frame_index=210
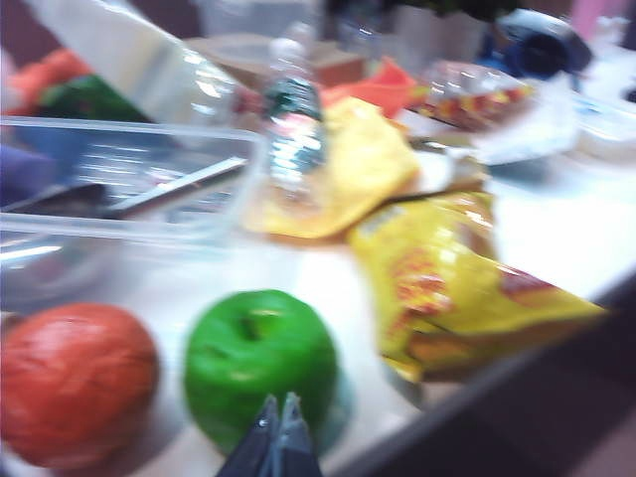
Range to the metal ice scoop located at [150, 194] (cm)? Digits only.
31.9
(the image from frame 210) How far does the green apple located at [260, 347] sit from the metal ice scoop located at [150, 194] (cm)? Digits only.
17.1
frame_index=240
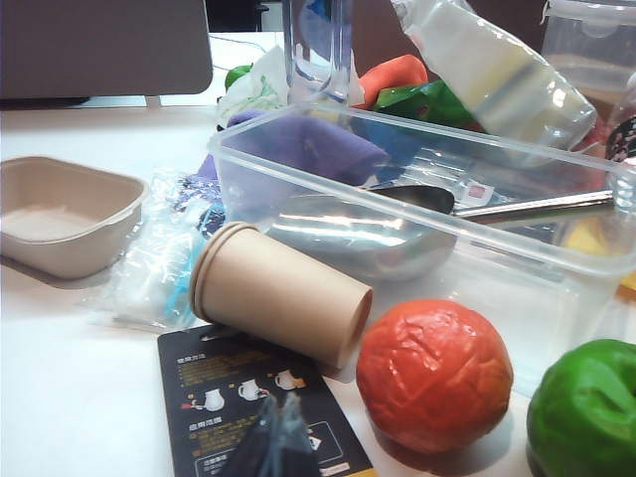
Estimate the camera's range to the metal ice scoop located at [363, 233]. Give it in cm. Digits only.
28.1
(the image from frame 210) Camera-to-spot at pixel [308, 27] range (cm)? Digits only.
54.9
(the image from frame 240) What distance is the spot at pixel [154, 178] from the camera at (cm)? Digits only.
40.3
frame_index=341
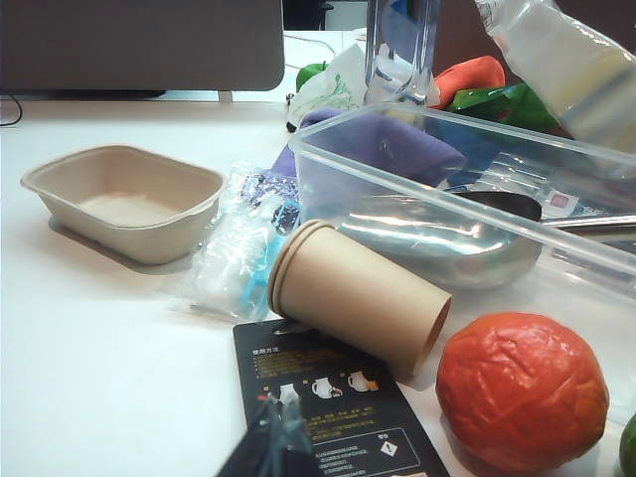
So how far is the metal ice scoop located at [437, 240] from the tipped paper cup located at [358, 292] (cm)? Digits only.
6.1
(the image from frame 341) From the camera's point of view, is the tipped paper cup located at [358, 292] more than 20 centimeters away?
yes
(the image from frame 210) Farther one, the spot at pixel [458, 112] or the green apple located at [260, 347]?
spot at pixel [458, 112]
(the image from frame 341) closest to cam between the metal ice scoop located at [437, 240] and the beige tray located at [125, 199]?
metal ice scoop
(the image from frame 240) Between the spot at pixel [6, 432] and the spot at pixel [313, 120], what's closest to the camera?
spot at pixel [6, 432]
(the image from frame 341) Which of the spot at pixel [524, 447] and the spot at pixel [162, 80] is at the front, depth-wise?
spot at pixel [524, 447]
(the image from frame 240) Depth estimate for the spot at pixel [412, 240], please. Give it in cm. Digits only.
26.2
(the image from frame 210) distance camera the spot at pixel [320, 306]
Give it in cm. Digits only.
32.4
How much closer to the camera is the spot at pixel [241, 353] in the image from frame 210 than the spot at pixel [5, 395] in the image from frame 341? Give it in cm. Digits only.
6.9
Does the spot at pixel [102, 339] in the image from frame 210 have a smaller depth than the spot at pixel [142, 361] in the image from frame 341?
yes
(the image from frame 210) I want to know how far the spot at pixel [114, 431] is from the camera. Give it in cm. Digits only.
20.1
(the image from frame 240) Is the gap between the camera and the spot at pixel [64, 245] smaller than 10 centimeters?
no
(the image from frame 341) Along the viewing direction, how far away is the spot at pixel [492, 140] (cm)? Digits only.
39.1
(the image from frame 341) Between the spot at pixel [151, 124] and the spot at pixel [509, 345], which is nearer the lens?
spot at pixel [509, 345]
